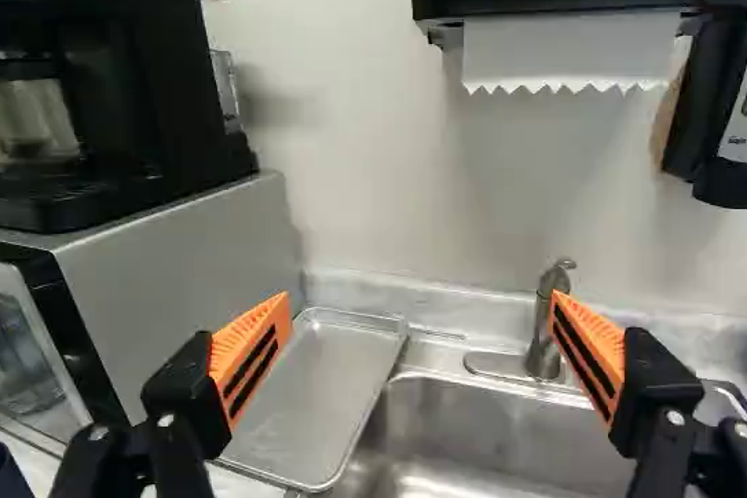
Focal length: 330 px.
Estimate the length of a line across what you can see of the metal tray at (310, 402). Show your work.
Physical size ≈ 31.4 cm
Edge pixels: (273, 482), (354, 313)
Apparent size = √((354 − 273)² + (482 − 313)²) = 187 px
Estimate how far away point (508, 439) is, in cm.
54.3
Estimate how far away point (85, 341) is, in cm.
31.7
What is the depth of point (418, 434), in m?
0.580
